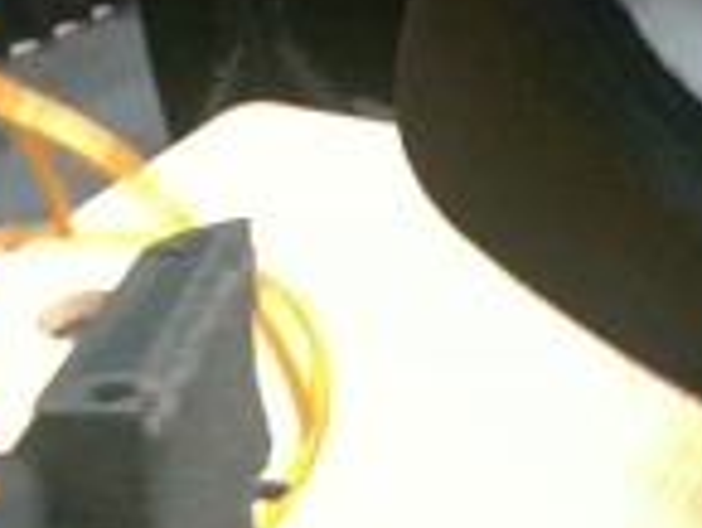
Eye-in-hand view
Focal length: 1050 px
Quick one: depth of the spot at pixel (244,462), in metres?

about 0.097 metres

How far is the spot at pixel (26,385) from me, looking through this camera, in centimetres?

about 52.3 centimetres

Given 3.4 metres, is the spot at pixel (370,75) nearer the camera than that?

yes

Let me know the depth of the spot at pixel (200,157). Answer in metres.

about 0.712 metres

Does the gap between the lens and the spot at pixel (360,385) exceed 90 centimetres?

no

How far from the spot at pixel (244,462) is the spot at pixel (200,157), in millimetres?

about 628 millimetres

